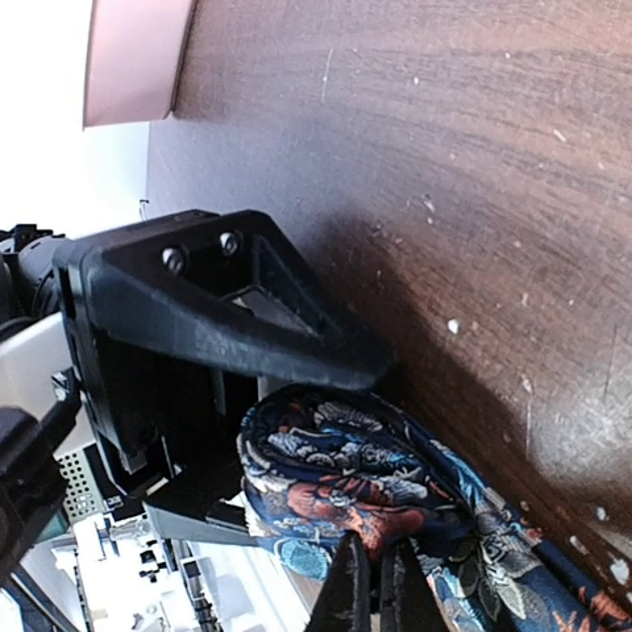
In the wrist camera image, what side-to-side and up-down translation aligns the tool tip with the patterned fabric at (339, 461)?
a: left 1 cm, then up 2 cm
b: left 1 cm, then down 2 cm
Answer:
a
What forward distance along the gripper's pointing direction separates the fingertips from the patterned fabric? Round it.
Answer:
1 cm.
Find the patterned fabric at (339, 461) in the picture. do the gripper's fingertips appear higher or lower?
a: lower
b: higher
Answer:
a
